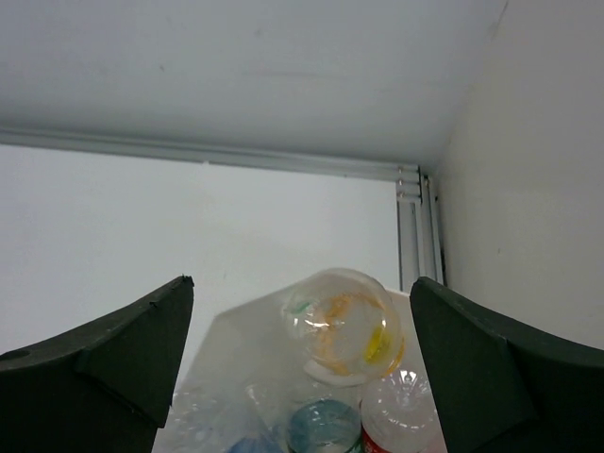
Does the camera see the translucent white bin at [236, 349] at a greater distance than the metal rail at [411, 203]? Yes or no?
no
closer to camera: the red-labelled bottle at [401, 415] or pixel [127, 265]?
I'd say the red-labelled bottle at [401, 415].
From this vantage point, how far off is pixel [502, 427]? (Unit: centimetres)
That's 8.0 centimetres.
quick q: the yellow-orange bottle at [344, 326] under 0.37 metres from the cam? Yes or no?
yes
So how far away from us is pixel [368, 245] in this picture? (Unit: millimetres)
Depth: 610 millimetres.
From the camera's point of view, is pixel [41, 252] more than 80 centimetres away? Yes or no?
no
